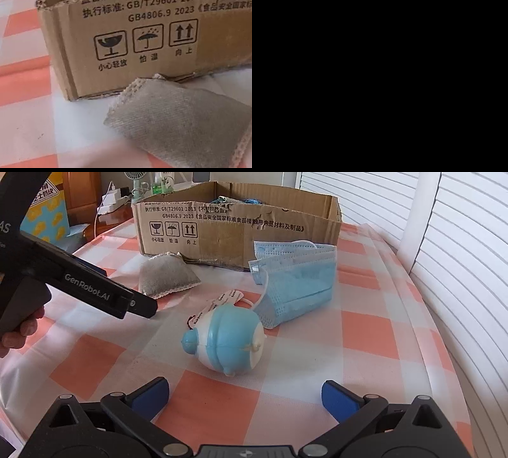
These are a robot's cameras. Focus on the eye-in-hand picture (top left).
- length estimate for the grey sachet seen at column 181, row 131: 91 millimetres
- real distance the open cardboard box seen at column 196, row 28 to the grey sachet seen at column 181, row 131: 70 millimetres
